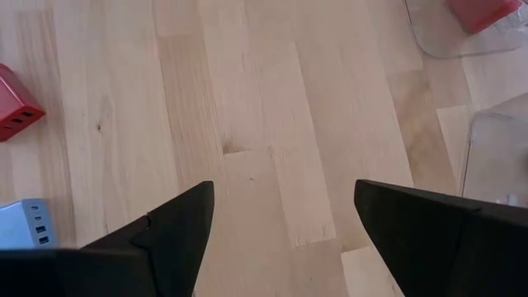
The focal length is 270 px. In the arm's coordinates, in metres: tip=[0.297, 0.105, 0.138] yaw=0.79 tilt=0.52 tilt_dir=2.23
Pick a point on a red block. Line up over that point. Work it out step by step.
Red block: at (21, 110)
Where the gripper would land: (262, 191)
Gap right in the image ≈ -0.208 m
Gap up in the image ≈ 0.067 m
Image right, in the arm's axes = (cos(yaw), sin(yaw)) = (cos(0.79), sin(0.79)) = (0.704, 0.710)
Image up, in the arm's axes = (-sin(yaw), cos(yaw)) = (-0.710, 0.704)
Move = gap right × image right + gap up × image up = -0.208 × (0.704, 0.710) + 0.067 × (-0.710, 0.704) = (-0.194, -0.101) m
Goal = tip + move = (0.297, 0.105) + (-0.194, -0.101) = (0.103, 0.004) m
Distance to move = √((-0.194)² + (-0.101)²) = 0.219 m
Already lined up (within 0.02 m)? 0.219 ≥ 0.02, so no
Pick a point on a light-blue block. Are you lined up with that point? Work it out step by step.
Light-blue block: at (26, 225)
Where the gripper would land: (262, 191)
Gap right in the image ≈ -0.190 m
Gap up in the image ≈ -0.027 m
Image right, in the arm's axes = (cos(yaw), sin(yaw)) = (cos(0.79), sin(0.79)) = (0.704, 0.710)
Image up, in the arm's axes = (-sin(yaw), cos(yaw)) = (-0.710, 0.704)
Move = gap right × image right + gap up × image up = -0.190 × (0.704, 0.710) + (-0.027) × (-0.710, 0.704) = (-0.115, -0.154) m
Goal = tip + move = (0.297, 0.105) + (-0.115, -0.154) = (0.182, -0.049) m
Distance to move = √((-0.115)² + (-0.154)²) = 0.192 m
Lined up (within 0.02 m)? 0.192 ≥ 0.02, so no
